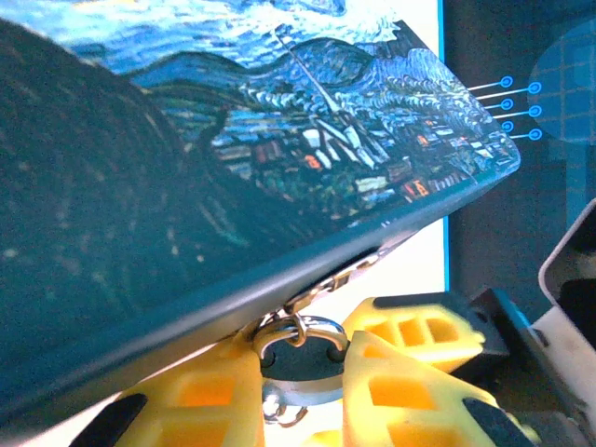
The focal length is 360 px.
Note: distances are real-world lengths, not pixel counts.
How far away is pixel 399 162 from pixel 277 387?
0.176 ft

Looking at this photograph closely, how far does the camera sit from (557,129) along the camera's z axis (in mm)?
555

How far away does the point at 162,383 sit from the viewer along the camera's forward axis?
0.066 metres

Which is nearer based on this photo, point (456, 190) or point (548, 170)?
point (456, 190)

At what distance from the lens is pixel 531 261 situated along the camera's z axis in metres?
0.584

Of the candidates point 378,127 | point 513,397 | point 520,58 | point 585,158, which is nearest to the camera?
point 378,127

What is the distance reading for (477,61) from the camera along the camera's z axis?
2.025 ft

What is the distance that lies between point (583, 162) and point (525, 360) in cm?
55.4

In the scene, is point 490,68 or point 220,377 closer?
point 220,377

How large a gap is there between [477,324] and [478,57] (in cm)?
62.7

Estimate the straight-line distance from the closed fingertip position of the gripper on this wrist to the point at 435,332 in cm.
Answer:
6.1

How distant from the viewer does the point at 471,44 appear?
62.1 centimetres

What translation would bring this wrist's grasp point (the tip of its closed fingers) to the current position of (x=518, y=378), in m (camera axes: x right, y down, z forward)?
(0.079, 0.022, 0.037)

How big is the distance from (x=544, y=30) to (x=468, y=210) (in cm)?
30.1

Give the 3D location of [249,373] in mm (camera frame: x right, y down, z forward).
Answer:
(-9, 29, 70)

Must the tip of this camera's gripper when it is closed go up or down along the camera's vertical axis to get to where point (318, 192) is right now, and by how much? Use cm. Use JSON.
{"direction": "up", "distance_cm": 4.0}

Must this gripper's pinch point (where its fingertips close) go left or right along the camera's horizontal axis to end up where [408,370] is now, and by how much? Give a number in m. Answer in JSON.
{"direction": "right", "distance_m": 0.021}

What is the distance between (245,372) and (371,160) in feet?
0.164

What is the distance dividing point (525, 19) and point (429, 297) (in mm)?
642

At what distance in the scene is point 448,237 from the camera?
2.145 feet

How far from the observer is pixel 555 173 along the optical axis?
1.834ft

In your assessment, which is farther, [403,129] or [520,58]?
[520,58]

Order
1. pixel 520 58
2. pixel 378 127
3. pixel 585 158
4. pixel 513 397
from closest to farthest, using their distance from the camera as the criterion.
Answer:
pixel 378 127
pixel 513 397
pixel 585 158
pixel 520 58

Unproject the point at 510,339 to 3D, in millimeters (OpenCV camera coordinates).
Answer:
(81, 44, 136)

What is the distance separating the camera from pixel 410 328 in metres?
0.127

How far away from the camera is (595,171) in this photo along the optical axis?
53.1 centimetres

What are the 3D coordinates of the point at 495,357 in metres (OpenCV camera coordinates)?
(0.072, 0.049, 0.130)
